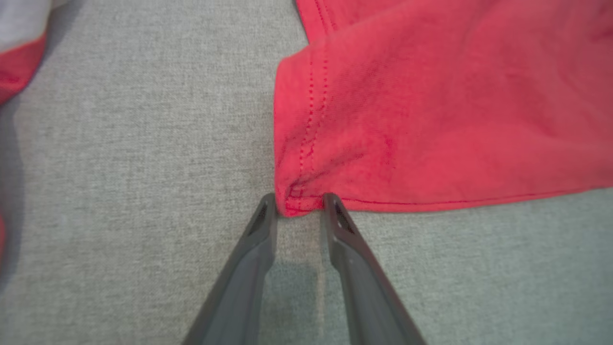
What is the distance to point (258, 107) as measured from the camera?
0.114 meters

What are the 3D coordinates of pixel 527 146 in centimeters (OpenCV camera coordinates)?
(12.2, -2.0, 12.4)

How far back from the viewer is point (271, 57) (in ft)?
0.410

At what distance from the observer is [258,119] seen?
113 mm

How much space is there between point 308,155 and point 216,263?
5.7 centimetres

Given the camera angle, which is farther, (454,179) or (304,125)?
(454,179)

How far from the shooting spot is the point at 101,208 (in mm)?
93

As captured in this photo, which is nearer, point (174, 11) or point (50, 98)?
point (50, 98)

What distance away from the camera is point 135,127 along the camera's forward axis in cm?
10.4

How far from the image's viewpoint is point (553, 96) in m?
0.133

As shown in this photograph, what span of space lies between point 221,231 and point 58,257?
63 mm

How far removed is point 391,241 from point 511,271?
2.57 inches

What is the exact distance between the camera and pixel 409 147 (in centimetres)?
11.0

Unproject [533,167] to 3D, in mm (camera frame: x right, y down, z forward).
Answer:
(123, -8, 122)

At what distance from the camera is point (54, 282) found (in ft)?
0.274

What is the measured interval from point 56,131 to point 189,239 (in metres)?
0.079

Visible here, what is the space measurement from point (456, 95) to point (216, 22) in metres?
0.136

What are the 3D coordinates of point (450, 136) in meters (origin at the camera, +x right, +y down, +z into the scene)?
(0.075, -0.024, 0.119)

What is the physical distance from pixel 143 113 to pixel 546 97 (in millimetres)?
220

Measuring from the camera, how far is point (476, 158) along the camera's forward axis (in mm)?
119

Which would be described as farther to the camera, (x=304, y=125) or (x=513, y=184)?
(x=513, y=184)
